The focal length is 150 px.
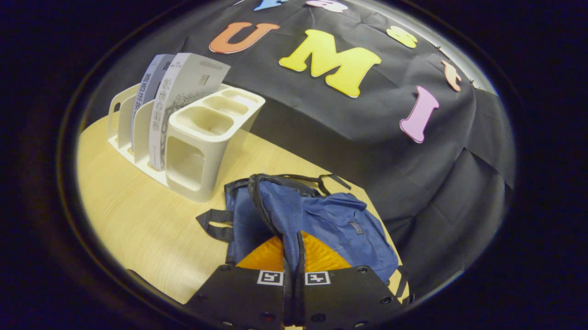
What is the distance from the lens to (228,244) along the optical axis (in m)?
0.191

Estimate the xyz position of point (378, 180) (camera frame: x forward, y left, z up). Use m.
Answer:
(0.634, -0.412, -0.008)

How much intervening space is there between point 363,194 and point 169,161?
701 millimetres

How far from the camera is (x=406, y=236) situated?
0.597 meters

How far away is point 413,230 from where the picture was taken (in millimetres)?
564

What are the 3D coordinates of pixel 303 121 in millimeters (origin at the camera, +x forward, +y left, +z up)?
(550, -47, 256)

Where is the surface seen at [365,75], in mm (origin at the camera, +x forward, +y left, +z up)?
(412, -295, 468)

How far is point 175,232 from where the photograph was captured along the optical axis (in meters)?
0.165

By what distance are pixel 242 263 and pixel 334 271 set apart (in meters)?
0.059

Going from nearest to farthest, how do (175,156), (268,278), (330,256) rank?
(268,278)
(330,256)
(175,156)

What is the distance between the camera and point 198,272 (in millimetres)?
136

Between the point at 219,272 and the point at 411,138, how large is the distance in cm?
75.1

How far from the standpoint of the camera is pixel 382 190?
0.650m

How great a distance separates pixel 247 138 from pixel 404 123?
646 mm

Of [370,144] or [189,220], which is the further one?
[370,144]

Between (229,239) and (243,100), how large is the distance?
33.6cm

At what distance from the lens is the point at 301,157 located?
639mm

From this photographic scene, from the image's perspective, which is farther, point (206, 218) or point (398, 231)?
point (398, 231)

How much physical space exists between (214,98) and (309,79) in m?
0.406

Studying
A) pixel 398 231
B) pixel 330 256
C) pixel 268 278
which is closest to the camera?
pixel 268 278

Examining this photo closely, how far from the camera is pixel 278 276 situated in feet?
0.213

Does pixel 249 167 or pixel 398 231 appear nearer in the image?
pixel 249 167

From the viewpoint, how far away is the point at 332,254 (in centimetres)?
9.6
